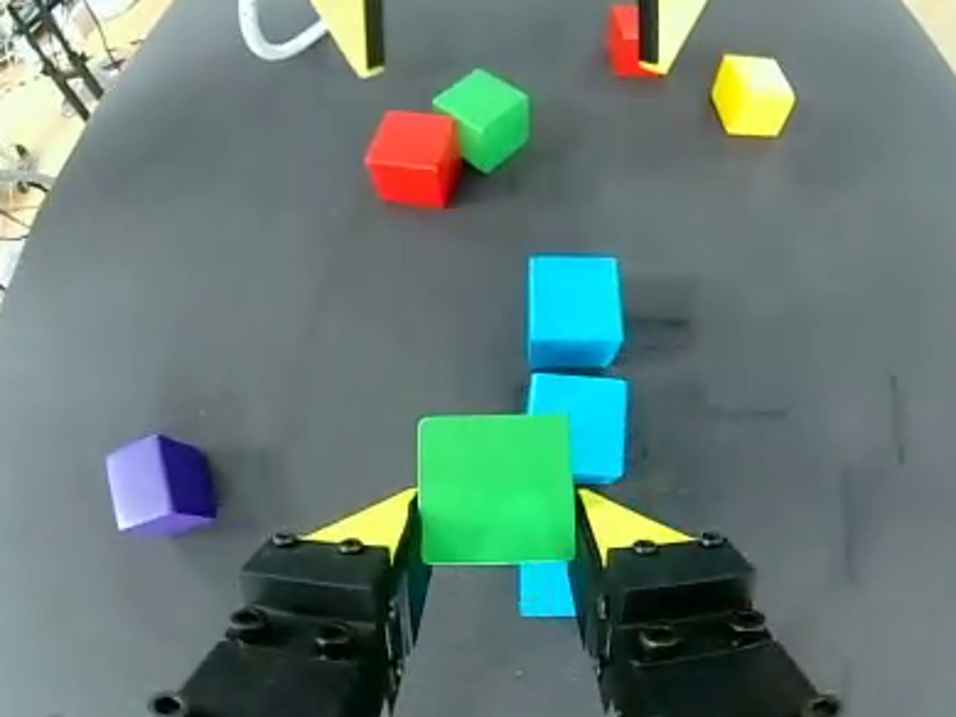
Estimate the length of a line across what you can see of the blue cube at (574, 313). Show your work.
True span ≈ 2.9 cm
Endpoints: (529, 313), (620, 313)
Span in the image = 620 - 529 = 91 px
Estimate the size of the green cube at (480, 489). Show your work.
True span ≈ 2.9 cm
Endpoints: (419, 489), (571, 489)
Span in the image = 571 - 419 = 152 px
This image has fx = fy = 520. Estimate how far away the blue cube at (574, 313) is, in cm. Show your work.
Distance = focal length · true span / span in the image = 520 · 2.9 / 91 = 16.6 cm
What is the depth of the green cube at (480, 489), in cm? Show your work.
Distance = focal length · true span / span in the image = 520 · 2.9 / 152 = 9.9 cm
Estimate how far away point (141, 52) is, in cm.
30.3
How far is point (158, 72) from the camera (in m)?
0.286
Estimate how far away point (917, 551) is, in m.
0.149
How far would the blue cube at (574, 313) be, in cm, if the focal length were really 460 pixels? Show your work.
Distance = focal length · true span / span in the image = 460 · 2.9 / 91 = 14.7 cm
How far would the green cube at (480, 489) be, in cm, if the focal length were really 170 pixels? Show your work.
Distance = focal length · true span / span in the image = 170 · 2.9 / 152 = 3.2 cm
